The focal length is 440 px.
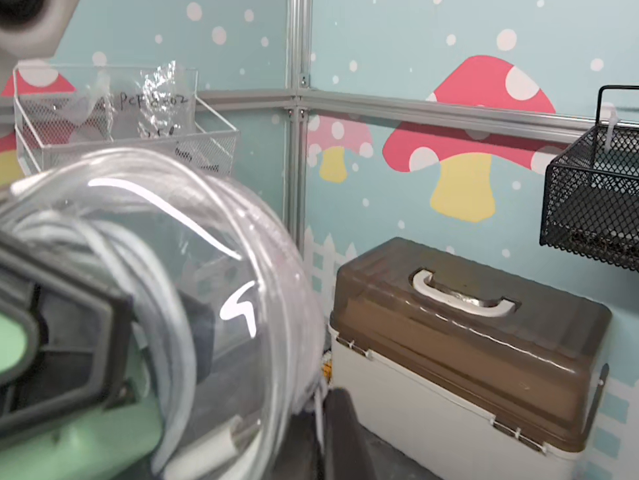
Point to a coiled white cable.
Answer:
[136, 276]

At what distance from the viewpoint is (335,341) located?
25.94 inches

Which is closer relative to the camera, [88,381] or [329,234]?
[88,381]

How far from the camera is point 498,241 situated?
66.9 cm

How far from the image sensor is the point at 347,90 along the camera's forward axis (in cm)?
80.7

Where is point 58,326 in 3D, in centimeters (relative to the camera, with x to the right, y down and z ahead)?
(-4.2, 1.3, 7.3)

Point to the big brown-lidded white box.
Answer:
(465, 345)

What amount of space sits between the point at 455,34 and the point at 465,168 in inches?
7.51

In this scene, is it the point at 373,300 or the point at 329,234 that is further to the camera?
the point at 329,234

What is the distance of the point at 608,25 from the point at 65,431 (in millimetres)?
641

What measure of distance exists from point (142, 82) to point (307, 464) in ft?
2.115

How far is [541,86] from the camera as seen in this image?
57.6 centimetres

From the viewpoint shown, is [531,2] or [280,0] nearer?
[531,2]

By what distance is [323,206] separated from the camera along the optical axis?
36.17 inches

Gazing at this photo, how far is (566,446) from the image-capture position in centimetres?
47.7

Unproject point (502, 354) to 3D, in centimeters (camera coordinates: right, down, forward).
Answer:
(20.1, 11.4, 51.0)

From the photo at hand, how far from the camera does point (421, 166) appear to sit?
73.3cm

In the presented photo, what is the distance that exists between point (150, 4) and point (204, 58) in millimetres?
116

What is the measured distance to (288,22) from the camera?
2.705 ft
